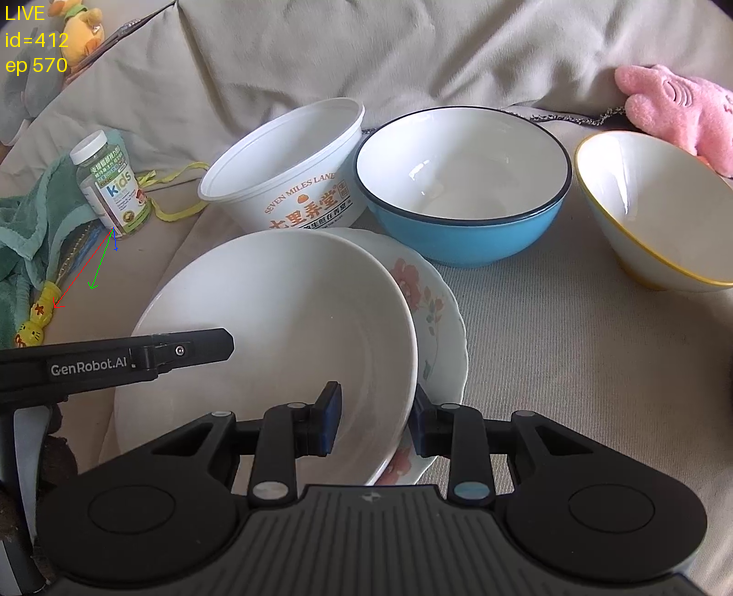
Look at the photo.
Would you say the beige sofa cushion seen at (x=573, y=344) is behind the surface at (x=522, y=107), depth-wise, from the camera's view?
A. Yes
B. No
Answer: B.
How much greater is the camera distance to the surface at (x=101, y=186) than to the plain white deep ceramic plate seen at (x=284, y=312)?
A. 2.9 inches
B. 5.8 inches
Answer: B.
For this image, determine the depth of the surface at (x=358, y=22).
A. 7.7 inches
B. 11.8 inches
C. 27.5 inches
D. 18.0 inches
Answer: B.
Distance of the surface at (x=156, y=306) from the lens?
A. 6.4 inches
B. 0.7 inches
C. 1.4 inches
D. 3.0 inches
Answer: A.
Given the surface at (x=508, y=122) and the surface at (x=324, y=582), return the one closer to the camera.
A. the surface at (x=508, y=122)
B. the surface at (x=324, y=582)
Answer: B.
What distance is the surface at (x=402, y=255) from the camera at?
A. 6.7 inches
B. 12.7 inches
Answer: A.
